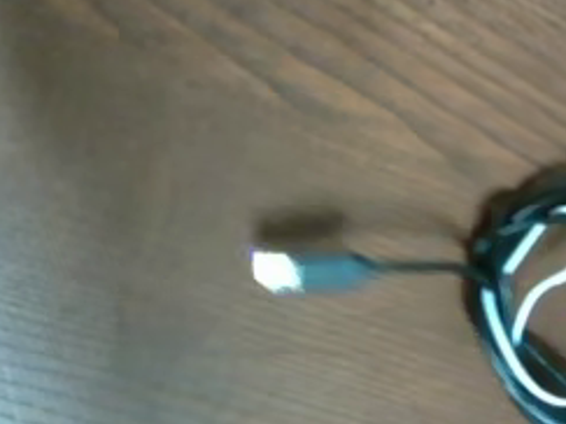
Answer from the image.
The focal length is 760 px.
1. For this image, is the camera closer to the spot at x=154, y=401 or not, when compared with the spot at x=522, y=1? Answer in JSON.
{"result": true}
2. Verify: the spot at x=1, y=313 has smaller depth from the camera than the spot at x=483, y=273. Answer in JSON.
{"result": true}
3. Next, the distance between the spot at x=439, y=313 and the spot at x=522, y=1. Use cm. Answer in JSON.
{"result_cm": 15.7}
4. please estimate depth for the spot at x=439, y=313
Use cm. Answer in JSON.
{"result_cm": 35.8}
5. Say whether the spot at x=446, y=136 sits closer to the lens than the spot at x=1, y=19 does. Answer in JSON.
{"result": false}
6. Distance of the spot at x=154, y=401 relative to the spot at x=483, y=273, in cm? Answer in JSON.
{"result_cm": 16.3}
